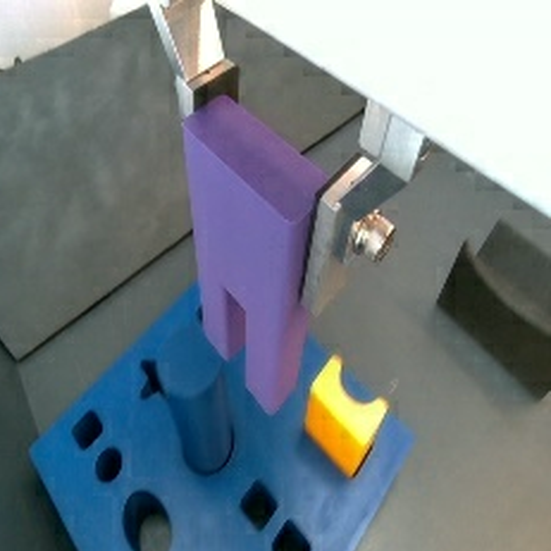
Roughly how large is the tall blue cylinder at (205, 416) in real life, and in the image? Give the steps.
True size ≈ 10.2 cm
Opposite edges: (179, 333), (222, 467)
Size in pixels = sqrt((222 - 179)^2 + (467 - 333)^2) = 141 px
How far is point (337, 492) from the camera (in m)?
0.287
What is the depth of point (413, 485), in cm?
33.5
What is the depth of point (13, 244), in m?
0.402
